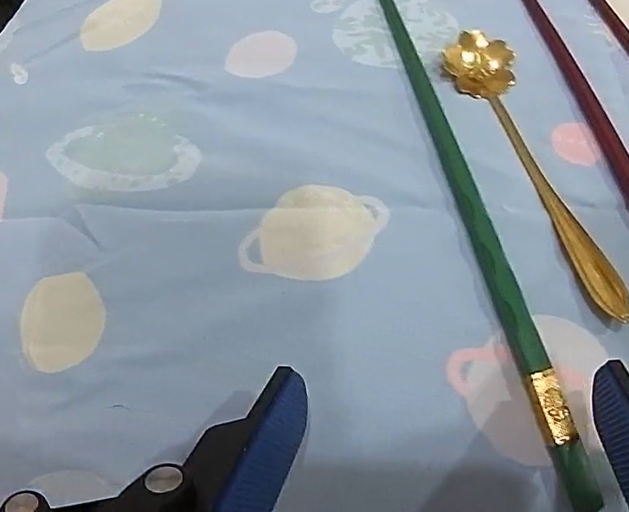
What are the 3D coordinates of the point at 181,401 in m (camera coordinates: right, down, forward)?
(-0.039, 0.040, 0.143)

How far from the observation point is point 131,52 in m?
0.221

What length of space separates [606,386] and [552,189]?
0.077m

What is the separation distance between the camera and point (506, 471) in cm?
12.0

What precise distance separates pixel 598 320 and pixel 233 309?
0.342ft

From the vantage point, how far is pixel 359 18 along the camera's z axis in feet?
0.685

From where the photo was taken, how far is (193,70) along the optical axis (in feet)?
0.680

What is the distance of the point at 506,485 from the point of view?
0.387 feet

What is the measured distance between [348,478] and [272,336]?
0.144 ft

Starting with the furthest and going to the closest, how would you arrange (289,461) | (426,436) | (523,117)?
(523,117)
(426,436)
(289,461)

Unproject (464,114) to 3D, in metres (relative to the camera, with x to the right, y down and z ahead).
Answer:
(0.051, -0.049, 0.175)

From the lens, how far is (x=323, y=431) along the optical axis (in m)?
0.133

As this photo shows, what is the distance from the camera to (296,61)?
0.201 meters

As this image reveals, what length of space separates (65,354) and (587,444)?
155mm

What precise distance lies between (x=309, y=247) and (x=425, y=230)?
3.5 centimetres

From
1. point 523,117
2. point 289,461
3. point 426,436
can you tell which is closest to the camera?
point 289,461

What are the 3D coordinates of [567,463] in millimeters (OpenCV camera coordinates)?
(60, 53, 114)

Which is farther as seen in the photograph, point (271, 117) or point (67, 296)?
point (271, 117)

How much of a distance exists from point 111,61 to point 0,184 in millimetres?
74

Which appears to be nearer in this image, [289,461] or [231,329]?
[289,461]

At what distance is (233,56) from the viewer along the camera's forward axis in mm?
208

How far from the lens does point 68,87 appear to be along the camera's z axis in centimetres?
21.8

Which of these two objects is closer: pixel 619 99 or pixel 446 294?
pixel 446 294
